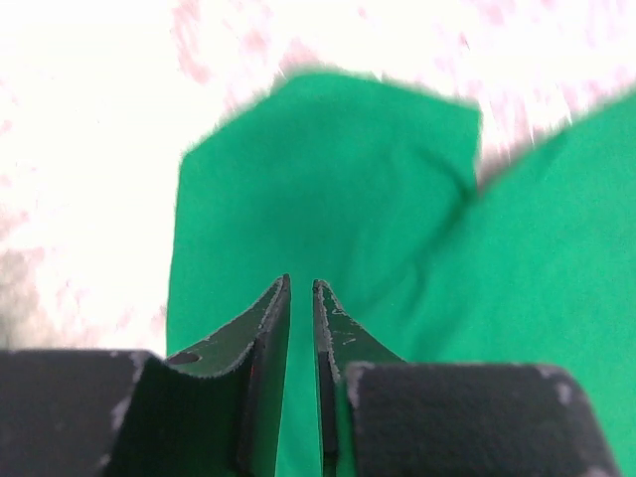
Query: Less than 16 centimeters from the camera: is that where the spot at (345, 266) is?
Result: No
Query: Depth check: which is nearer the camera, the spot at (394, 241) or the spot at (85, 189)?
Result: spot at (85, 189)
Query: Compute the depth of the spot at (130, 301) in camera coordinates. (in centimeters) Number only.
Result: 20.9
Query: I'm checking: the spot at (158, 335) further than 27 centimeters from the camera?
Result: No
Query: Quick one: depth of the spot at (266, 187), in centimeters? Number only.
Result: 21.6
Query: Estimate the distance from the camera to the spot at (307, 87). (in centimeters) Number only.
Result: 21.5
